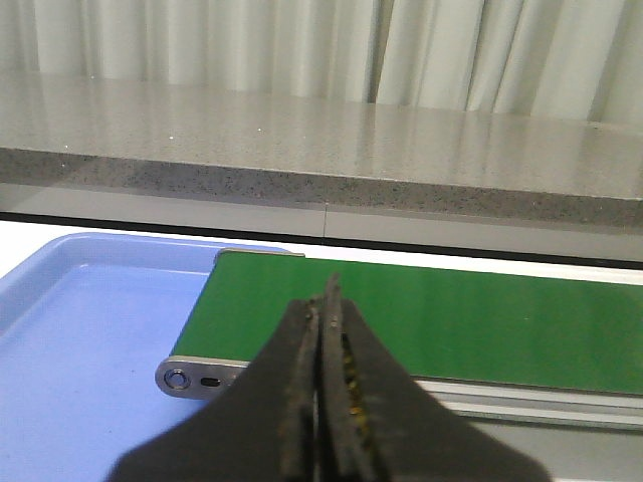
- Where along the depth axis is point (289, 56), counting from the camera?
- 1.088 meters.
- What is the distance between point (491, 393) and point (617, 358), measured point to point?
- 0.104 meters.
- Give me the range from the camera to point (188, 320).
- 0.340 meters.
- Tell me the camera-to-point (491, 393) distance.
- 0.305 meters.
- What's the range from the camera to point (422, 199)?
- 0.603 meters.
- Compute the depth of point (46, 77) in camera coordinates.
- 1.083 meters.
